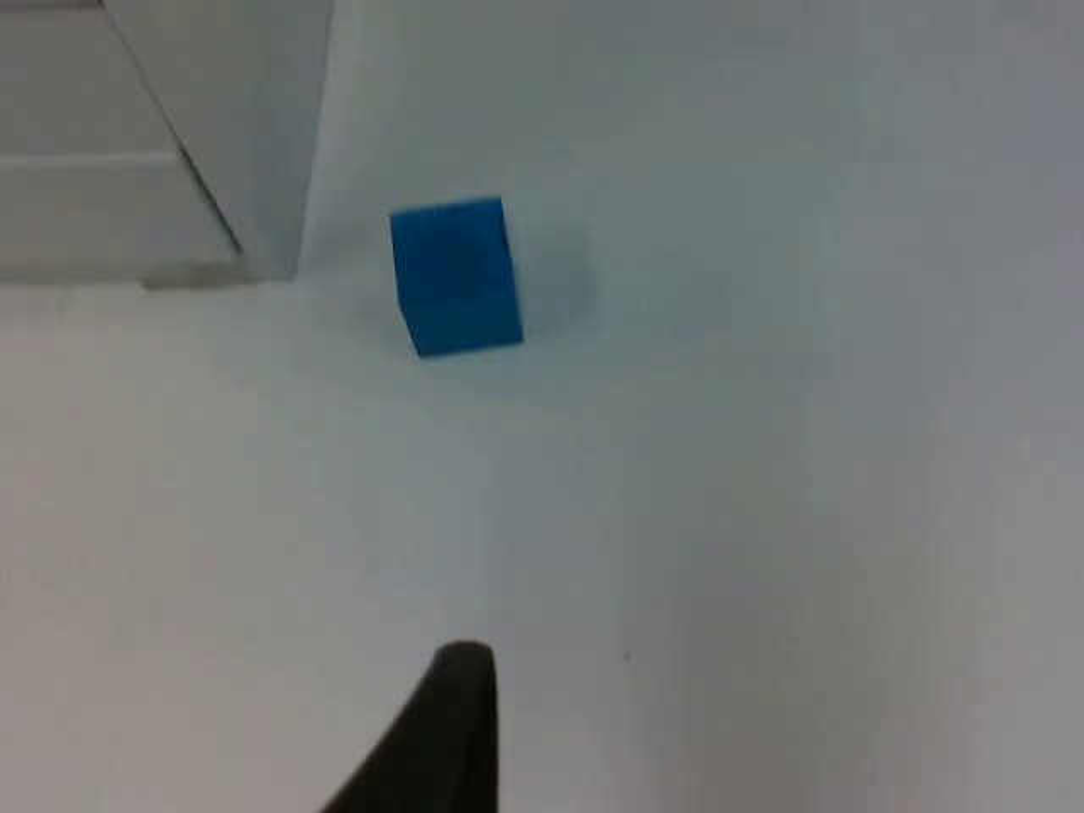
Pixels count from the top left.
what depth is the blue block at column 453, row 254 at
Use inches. It's about 17.1 in away.
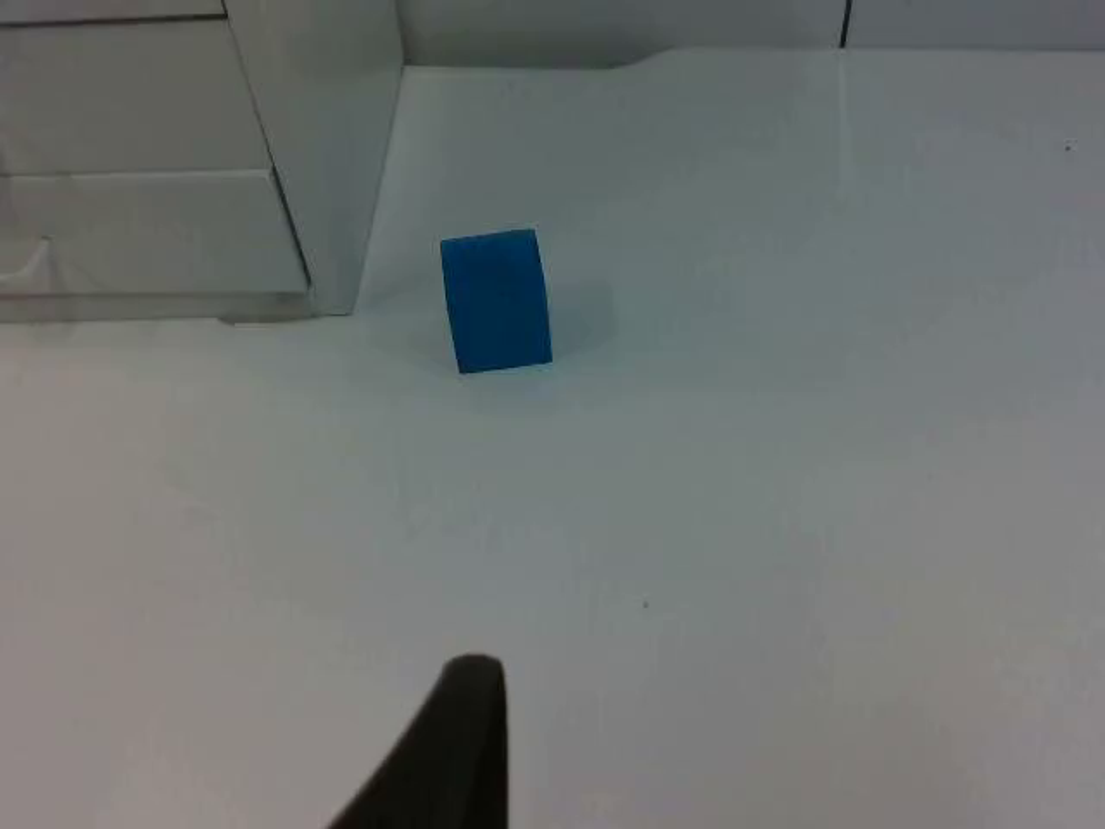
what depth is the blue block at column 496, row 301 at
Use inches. It's about 20.0 in away.
